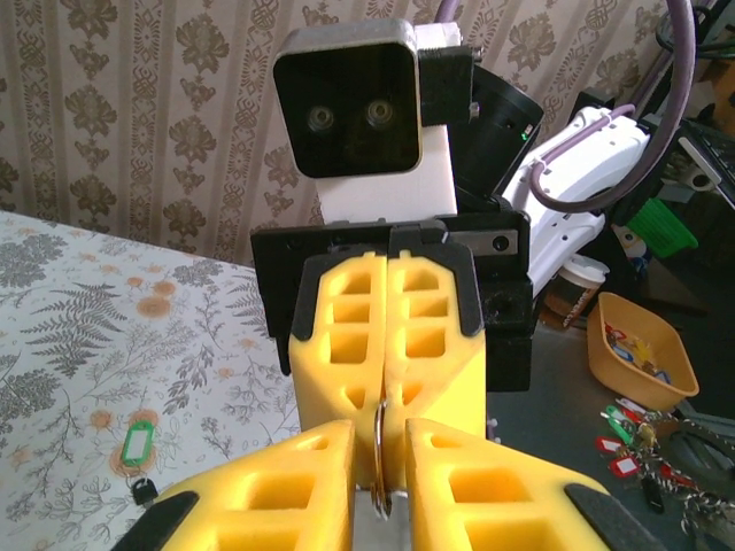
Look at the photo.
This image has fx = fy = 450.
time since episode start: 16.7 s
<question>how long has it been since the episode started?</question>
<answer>16.7 s</answer>
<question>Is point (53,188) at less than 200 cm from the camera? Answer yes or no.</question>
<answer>Yes</answer>
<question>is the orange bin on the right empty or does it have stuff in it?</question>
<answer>has stuff in it</answer>
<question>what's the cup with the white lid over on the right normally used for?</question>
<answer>it's used for holding drinks like coffee, often to take away.</answer>
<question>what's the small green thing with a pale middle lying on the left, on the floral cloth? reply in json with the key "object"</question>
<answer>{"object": "key tag"}</answer>
